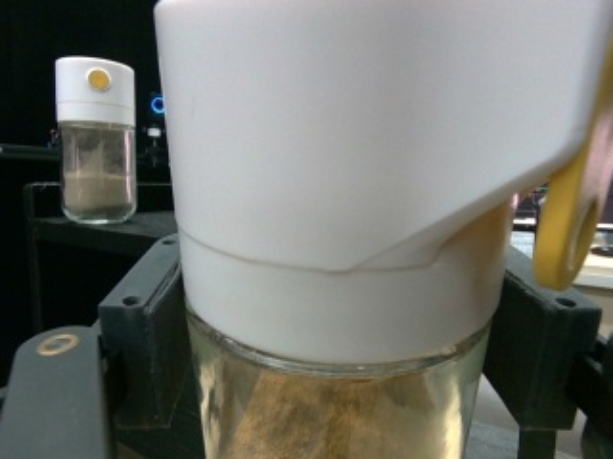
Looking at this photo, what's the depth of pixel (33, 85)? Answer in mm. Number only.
1061
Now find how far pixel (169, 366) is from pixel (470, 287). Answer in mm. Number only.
58
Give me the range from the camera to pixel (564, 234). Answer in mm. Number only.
55
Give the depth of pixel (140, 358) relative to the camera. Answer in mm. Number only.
75
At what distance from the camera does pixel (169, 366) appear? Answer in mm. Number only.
81
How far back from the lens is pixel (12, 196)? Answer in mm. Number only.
1037
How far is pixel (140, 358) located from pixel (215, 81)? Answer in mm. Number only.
51
